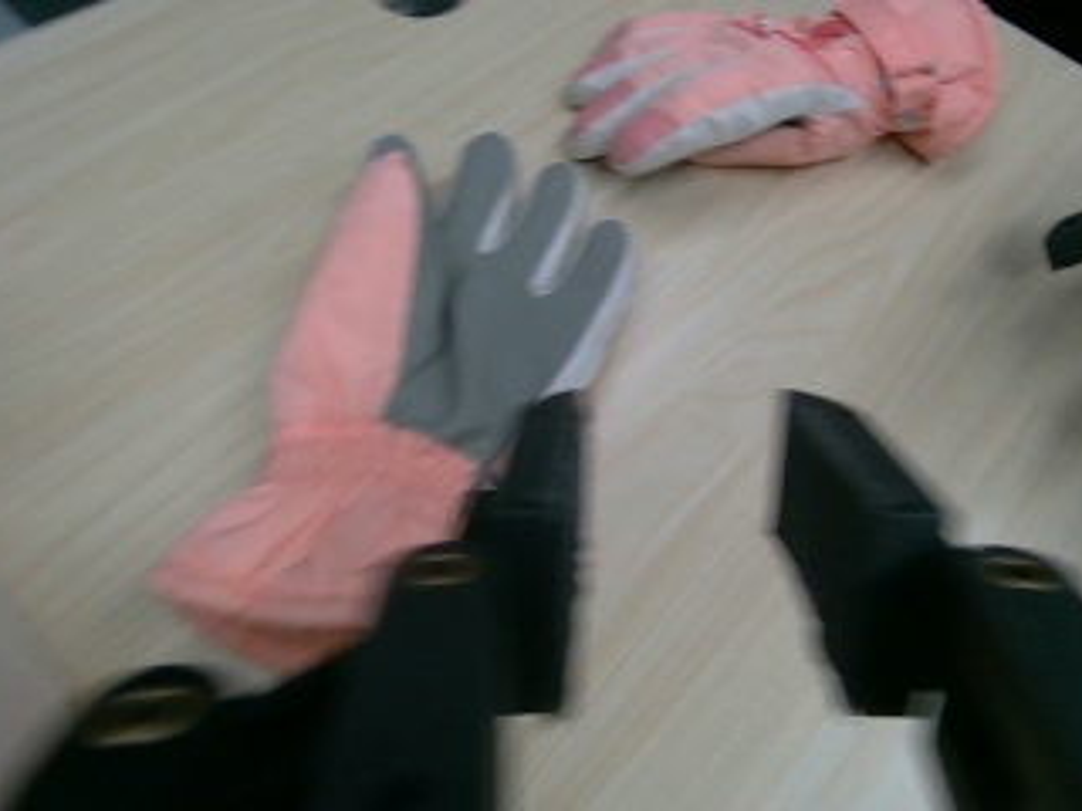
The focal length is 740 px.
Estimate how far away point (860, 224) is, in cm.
34.6
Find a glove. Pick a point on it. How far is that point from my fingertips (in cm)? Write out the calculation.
Where the fingertips would meet: at (681, 454), depth ≈ 11.4 cm
Glove: at (711, 89), depth ≈ 30.5 cm
Ahead = object depth − fingertip depth = 30.5 − 11.4 = 19.1 cm
Right of the fingertips ≈ 2.9 cm
Down from the fingertips ≈ -14.0 cm
Straight-line distance = √(ahead² + right² + down²) = √(19.1² + 2.9² + (-14.0)²) = 23.9 cm
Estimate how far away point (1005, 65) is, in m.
0.416
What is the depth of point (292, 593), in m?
0.194
